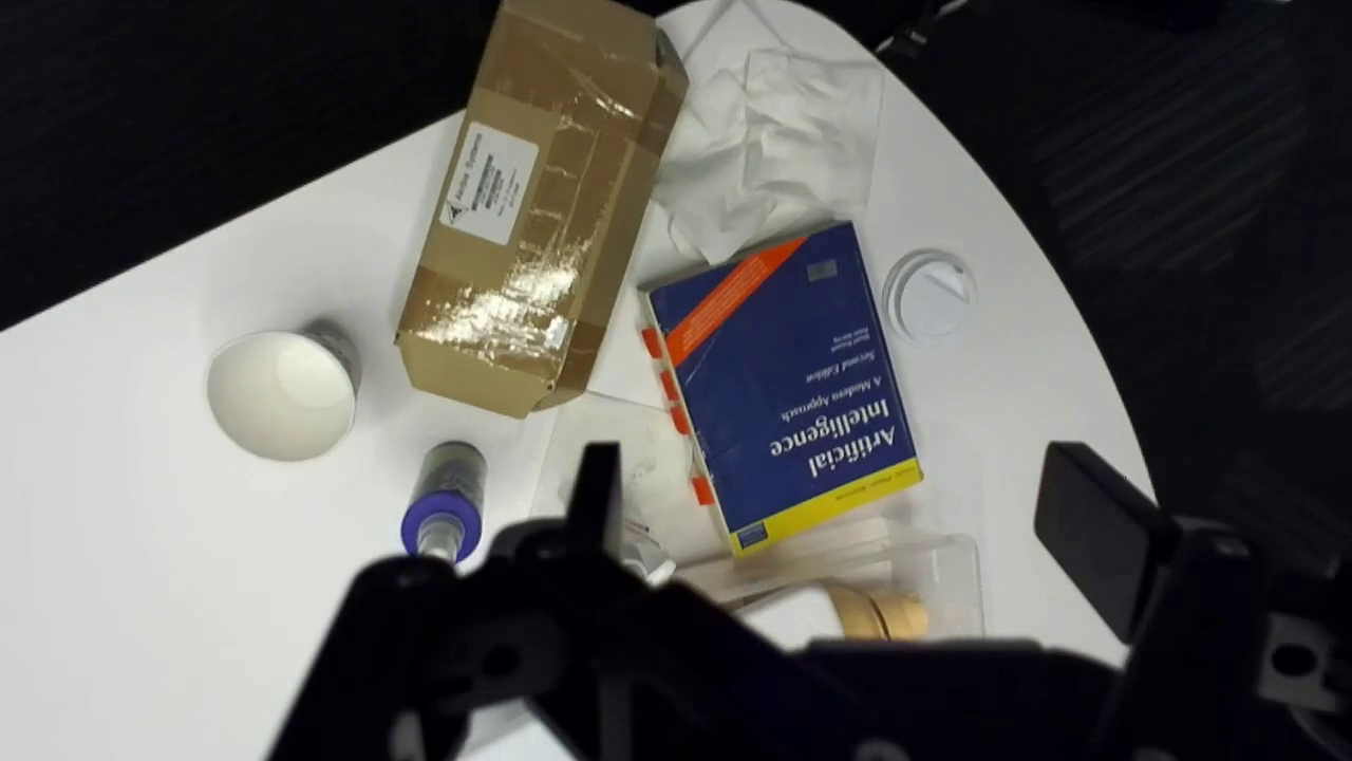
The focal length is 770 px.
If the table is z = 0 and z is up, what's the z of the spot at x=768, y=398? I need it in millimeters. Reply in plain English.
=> Its height is 41 mm.
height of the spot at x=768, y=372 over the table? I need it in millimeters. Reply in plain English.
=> It's 40 mm up.
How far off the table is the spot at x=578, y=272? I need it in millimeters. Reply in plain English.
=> Its height is 54 mm.
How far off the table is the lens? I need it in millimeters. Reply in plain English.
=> It's 639 mm up.
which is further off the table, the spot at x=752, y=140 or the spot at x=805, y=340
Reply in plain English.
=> The spot at x=805, y=340 is higher.
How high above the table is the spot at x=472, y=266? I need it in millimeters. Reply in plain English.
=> It's 47 mm up.
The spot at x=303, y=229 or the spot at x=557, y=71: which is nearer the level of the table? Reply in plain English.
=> It's the spot at x=303, y=229.
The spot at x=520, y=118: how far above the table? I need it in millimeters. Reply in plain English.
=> It's 42 mm up.
